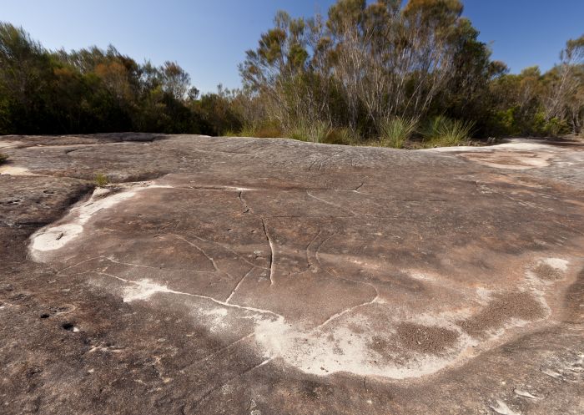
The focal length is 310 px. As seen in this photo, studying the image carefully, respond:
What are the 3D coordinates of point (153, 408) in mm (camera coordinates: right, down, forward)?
(-446, 649, 995)

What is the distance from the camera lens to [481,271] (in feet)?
6.12

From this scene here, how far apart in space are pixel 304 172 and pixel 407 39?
6812 mm

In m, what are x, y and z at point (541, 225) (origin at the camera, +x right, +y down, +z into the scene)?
(2.00, 0.15, 2.47)

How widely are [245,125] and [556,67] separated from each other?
17584mm

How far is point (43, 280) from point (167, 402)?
3.83 ft

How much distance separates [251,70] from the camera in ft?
31.6

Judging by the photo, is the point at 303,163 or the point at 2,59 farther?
the point at 2,59

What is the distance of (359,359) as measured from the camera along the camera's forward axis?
1.25 metres

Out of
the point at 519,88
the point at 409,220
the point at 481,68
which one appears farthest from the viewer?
the point at 519,88

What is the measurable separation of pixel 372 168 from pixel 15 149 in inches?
197

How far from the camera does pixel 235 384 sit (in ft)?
3.63

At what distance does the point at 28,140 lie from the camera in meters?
5.09

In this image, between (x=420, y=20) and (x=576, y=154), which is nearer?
(x=576, y=154)

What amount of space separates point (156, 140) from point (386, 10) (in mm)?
7080

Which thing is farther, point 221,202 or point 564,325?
point 221,202

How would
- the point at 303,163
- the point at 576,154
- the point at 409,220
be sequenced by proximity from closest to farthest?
1. the point at 409,220
2. the point at 303,163
3. the point at 576,154

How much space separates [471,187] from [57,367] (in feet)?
12.3

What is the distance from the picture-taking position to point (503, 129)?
412 inches

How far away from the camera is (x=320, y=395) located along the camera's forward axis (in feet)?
3.57

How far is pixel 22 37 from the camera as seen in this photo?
774 centimetres

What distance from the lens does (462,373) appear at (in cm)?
118

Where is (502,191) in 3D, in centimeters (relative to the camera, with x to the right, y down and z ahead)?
(224, -17, 327)
